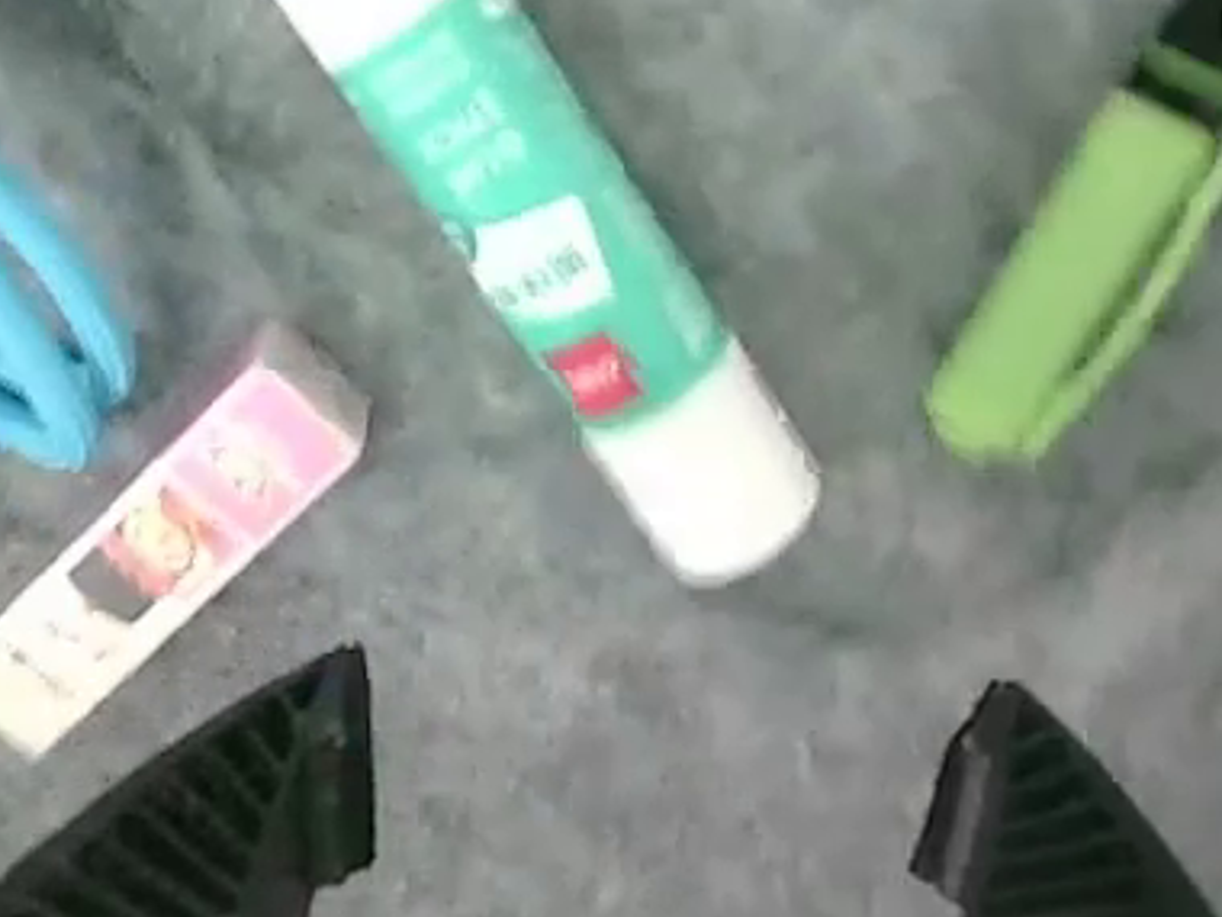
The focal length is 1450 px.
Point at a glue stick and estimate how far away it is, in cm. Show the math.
Pixel: (535, 220)
Edges: (478, 279), (627, 179)
Apparent span = sqrt((627 - 478)^2 + (279 - 179)^2) = 179 px
Real span ≈ 1.9 cm
Distance = focal length * real span / apparent span = 1450 * 1.9 / 179 = 15.4 cm
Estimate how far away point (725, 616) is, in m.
0.185
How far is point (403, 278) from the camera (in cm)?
16.8
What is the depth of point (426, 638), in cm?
18.7
